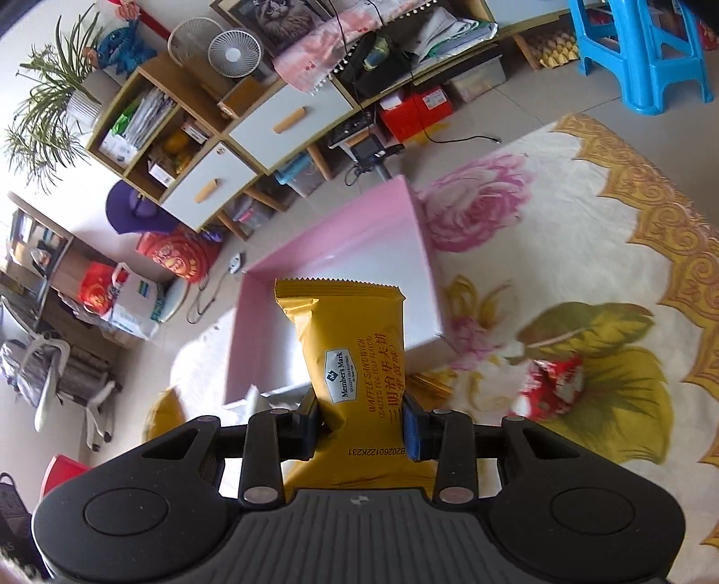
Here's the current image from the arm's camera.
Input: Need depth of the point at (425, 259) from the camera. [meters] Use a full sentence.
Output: From the lens, the point at (425, 259) is about 0.257 meters away.
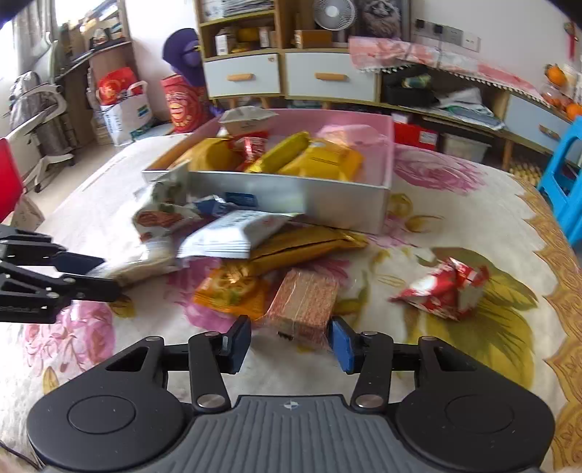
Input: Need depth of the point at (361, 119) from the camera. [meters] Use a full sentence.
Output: From the lens, the point at (361, 119) is about 0.321 meters away.
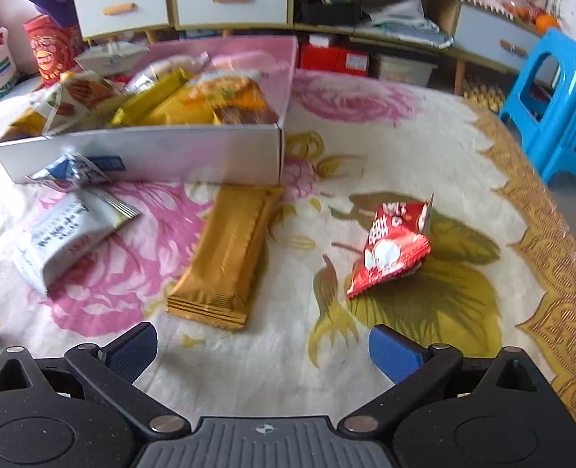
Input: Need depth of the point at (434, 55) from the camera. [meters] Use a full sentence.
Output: From the lens, the point at (434, 55) is about 0.929 meters away.
